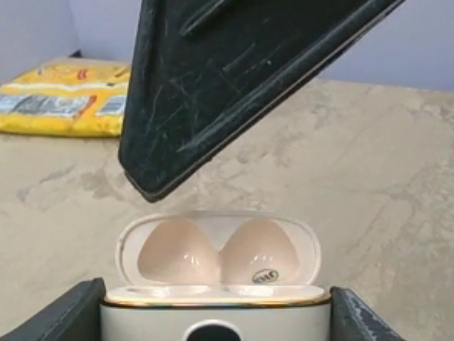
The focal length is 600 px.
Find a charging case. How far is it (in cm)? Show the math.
Position in the image: (217, 321)
Edges: (101, 320), (328, 320)
Size in pixels = 328 - 101 = 227 px
Actual size ≈ 5.0 cm
Depth = focal length · actual size / size in pixels = 600 · 5.0 / 227 = 13.2 cm
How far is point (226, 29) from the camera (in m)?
0.133
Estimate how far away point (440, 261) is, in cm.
43.6
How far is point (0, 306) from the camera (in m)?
0.445
